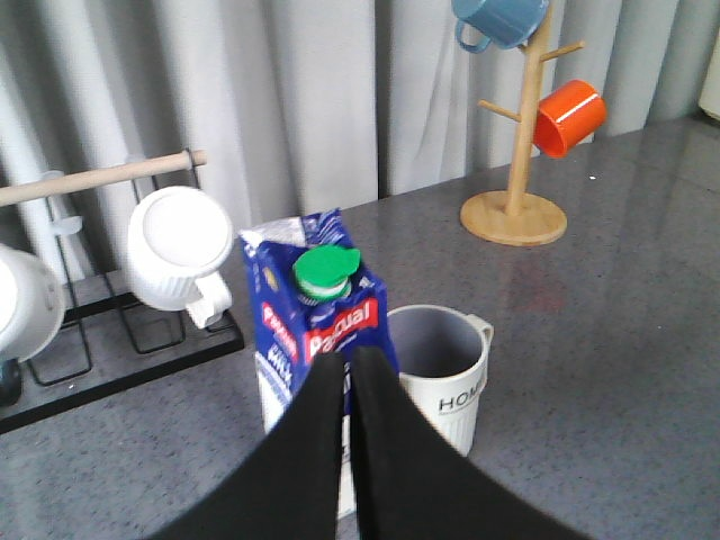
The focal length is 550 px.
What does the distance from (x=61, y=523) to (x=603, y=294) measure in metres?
0.51

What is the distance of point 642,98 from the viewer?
96.0 cm

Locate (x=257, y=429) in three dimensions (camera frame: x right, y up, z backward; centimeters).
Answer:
(-8.3, -14.7, -44.4)

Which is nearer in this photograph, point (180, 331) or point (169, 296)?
point (169, 296)

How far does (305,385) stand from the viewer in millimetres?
96

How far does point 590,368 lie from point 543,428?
8.6 cm

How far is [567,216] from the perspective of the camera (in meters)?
0.71

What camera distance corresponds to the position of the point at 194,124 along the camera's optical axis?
1.948ft

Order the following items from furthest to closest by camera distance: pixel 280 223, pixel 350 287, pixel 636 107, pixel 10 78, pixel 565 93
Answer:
pixel 636 107
pixel 565 93
pixel 10 78
pixel 280 223
pixel 350 287

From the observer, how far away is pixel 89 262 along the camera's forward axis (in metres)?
0.61

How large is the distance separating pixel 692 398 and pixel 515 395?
141mm

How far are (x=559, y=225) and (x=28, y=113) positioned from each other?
1.915 ft

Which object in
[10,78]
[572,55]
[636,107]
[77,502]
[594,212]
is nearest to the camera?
[77,502]

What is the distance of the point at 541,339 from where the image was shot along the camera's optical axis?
520mm

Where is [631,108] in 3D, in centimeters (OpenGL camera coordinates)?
(47.3, 23.9, -97.0)

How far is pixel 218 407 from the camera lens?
463 millimetres

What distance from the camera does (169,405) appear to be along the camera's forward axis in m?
0.47

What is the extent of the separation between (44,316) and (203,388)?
0.459 ft

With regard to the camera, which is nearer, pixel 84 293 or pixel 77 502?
pixel 77 502

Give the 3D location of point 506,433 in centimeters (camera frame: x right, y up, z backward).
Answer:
(11.3, -14.6, -43.1)

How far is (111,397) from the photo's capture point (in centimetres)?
47.4

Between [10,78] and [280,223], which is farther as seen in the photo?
[10,78]

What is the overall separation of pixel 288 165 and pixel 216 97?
0.16 metres
